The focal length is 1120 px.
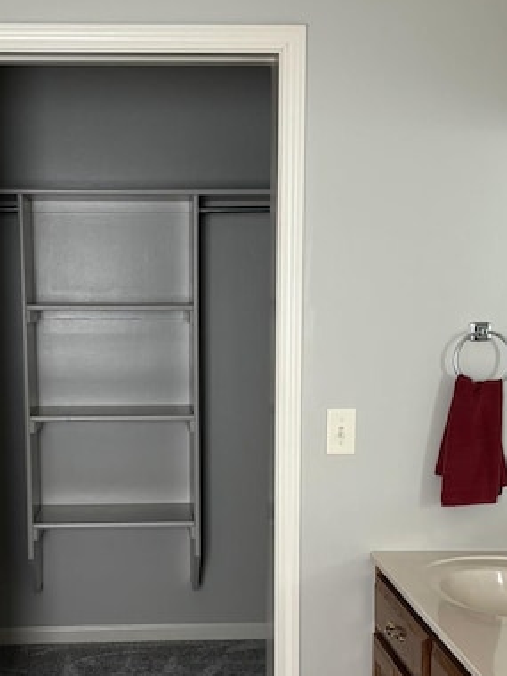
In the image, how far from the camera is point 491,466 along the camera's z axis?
2993mm

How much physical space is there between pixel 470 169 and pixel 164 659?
2.54 metres

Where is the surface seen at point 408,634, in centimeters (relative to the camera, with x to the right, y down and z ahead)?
(38, 73, 271)

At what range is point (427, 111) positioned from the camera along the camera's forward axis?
3.06 m

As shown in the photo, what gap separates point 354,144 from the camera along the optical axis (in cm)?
304

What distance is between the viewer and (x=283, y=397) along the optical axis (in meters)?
3.04

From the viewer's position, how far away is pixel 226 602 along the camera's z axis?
15.9ft

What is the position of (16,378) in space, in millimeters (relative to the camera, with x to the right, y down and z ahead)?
(-1002, 170, 4683)

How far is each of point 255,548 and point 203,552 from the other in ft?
0.75

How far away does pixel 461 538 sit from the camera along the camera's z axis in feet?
10.2

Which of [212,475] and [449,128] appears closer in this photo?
[449,128]

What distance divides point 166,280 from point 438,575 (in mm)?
2211

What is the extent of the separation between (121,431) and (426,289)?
203 cm

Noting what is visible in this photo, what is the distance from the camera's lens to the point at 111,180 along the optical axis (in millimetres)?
4659

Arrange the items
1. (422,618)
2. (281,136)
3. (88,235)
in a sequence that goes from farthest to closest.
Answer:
1. (88,235)
2. (281,136)
3. (422,618)

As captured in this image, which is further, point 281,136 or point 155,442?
point 155,442

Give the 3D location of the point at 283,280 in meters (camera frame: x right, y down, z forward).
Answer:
(0.08, -0.15, 3.03)

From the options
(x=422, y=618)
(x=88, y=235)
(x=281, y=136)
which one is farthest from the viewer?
(x=88, y=235)

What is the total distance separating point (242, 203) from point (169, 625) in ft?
6.07

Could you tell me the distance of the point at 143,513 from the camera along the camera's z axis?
15.3 feet

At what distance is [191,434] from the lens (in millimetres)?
4625

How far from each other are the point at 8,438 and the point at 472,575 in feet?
7.98

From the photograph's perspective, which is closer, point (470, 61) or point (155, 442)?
point (470, 61)
